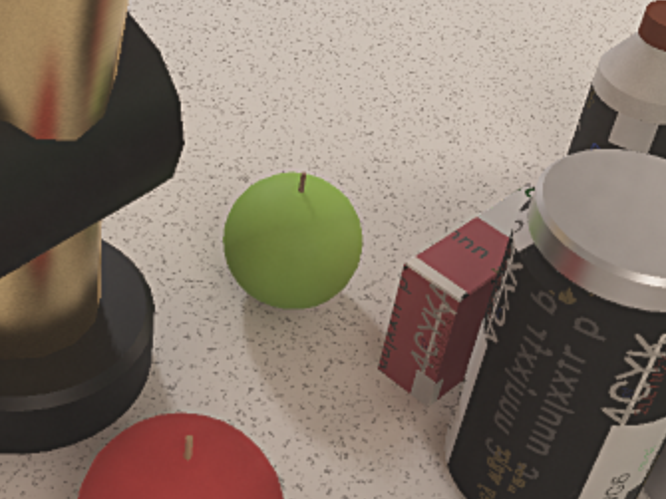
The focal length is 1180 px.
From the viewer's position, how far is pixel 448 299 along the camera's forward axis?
497mm

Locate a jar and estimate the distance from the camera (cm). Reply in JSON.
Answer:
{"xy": [593, 340], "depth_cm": 41.2}

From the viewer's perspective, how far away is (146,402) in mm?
513

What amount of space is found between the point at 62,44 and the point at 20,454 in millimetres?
185

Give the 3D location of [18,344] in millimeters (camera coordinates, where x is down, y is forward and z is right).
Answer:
(39, 470, -126)

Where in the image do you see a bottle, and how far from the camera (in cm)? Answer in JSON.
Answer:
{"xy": [647, 86], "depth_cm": 60.5}

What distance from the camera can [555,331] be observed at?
419mm

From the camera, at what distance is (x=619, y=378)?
0.420 meters

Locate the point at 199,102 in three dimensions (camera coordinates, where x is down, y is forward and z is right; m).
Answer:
(-0.086, 0.691, -0.078)

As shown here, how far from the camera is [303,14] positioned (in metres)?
0.784

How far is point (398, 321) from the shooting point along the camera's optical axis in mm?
524

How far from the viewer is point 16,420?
46.3 centimetres

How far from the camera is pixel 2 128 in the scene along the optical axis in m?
0.392

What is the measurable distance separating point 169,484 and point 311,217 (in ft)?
0.559
